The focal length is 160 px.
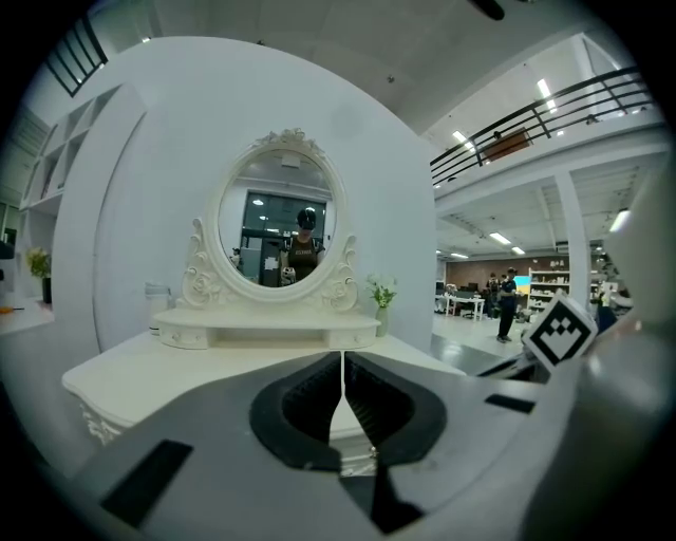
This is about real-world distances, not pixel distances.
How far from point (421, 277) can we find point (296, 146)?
0.895 meters

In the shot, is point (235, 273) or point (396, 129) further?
point (396, 129)

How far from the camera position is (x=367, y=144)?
0.704 meters

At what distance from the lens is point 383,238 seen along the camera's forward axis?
0.723 m

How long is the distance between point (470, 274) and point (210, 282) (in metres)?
6.623

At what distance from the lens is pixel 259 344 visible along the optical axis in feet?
1.546

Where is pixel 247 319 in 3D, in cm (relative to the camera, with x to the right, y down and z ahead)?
(-28.4, 15.2, 45.0)

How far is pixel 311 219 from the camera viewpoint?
2.065ft

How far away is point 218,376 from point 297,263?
0.446 meters

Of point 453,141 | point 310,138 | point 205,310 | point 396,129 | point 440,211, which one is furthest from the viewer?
point 453,141

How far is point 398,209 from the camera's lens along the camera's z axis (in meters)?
0.766

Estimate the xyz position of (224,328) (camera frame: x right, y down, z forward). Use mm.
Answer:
(-392, 195, 463)

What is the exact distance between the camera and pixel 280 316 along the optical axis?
20.72 inches

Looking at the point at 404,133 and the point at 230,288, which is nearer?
the point at 230,288

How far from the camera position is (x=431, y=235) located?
874 millimetres

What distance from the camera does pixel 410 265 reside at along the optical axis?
0.787 m

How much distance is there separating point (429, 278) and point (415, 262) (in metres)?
0.151

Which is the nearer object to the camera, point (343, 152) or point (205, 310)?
point (205, 310)

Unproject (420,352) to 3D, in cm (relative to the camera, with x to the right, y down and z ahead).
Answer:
(28.4, 27.7, 47.4)

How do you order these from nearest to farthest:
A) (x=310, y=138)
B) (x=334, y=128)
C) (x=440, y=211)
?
(x=310, y=138) → (x=334, y=128) → (x=440, y=211)

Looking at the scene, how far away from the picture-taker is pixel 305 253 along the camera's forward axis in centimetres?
61.8

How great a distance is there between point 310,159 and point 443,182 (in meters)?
3.588

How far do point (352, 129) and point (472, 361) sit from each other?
115.18 inches
